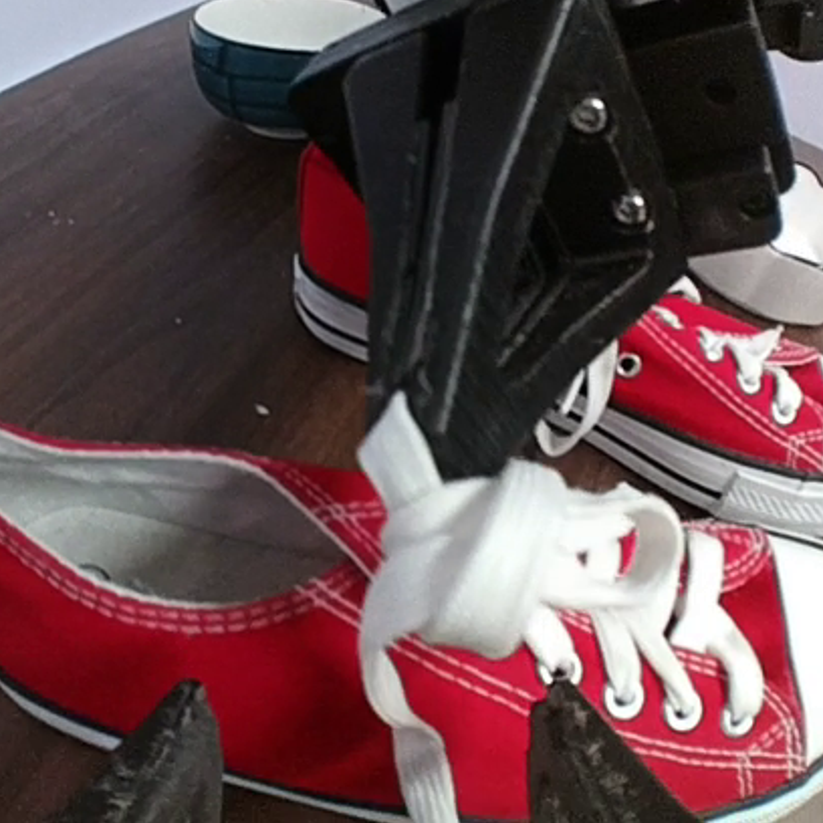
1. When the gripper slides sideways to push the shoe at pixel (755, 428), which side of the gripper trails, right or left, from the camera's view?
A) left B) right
A
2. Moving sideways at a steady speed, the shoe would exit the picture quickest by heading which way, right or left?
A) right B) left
A
